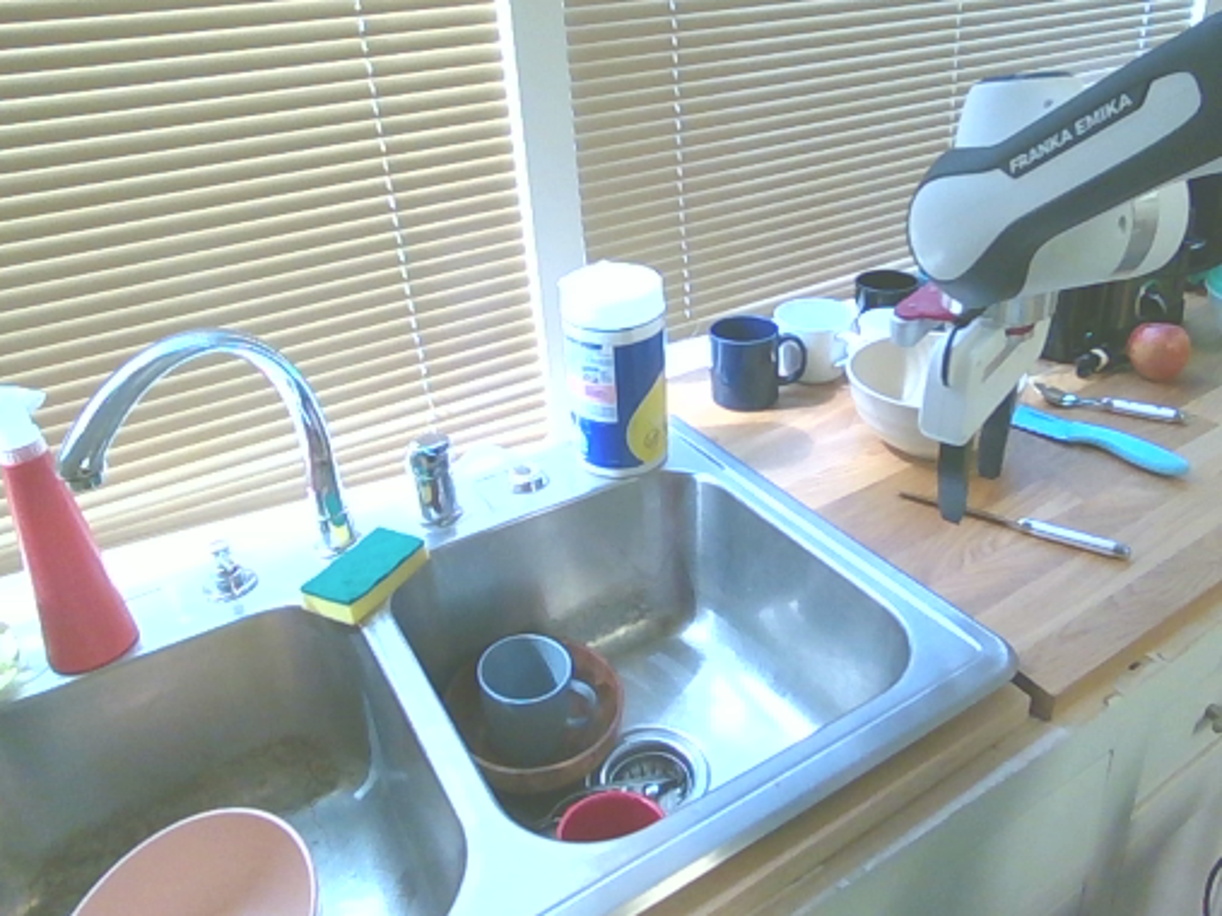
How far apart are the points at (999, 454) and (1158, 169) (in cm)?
41.3
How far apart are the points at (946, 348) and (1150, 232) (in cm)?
14.9
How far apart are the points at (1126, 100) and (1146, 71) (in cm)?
1.6
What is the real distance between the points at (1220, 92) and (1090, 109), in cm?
6.7
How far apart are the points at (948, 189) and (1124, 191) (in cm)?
11.4
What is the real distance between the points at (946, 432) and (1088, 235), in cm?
18.5
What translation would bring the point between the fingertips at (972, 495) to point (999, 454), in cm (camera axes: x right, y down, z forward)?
2.9, -3.3, 1.6
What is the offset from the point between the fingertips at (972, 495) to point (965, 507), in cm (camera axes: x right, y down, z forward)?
-2.2, 0.2, -4.9
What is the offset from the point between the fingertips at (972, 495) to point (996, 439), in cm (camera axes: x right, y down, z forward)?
2.5, -4.6, 1.3
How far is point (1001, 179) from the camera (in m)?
0.55
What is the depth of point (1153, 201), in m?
0.59
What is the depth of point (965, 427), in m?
0.69
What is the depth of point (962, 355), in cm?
68.1
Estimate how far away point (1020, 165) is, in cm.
53.3
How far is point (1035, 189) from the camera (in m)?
0.53
